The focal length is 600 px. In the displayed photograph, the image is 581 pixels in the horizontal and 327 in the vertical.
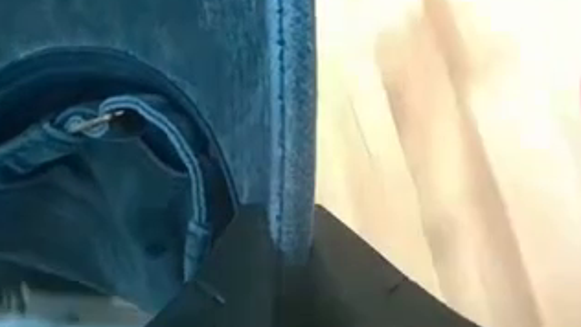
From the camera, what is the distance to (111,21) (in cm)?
17.6

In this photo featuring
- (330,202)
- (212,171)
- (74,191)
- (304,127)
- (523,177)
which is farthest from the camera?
(330,202)

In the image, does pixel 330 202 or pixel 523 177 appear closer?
pixel 523 177

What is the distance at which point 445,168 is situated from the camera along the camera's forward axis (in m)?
0.38

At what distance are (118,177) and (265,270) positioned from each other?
0.359 ft

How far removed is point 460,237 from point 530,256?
0.131ft

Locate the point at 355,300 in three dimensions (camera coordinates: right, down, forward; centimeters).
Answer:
(0.7, 1.6, 7.2)

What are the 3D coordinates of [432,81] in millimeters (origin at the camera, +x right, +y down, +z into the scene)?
(92, -54, 403)

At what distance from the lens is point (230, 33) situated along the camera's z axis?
0.488 ft

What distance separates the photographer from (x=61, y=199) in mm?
179

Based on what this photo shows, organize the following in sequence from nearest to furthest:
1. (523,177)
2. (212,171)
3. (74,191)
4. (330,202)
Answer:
(212,171) → (74,191) → (523,177) → (330,202)

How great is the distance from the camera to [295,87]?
0.09 metres

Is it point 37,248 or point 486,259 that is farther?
point 486,259

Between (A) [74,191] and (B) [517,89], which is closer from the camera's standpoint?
(A) [74,191]

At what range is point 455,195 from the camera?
1.224 feet

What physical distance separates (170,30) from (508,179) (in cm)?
24.9

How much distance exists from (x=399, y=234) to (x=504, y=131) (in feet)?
0.29

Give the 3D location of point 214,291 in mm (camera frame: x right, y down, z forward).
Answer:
(-9, 15, 72)

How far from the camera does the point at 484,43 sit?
0.39 m

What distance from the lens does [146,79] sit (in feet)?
0.57

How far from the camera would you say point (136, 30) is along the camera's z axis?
0.17 m

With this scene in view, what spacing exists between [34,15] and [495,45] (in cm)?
28.9

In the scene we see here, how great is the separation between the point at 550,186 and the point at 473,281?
6.7 centimetres
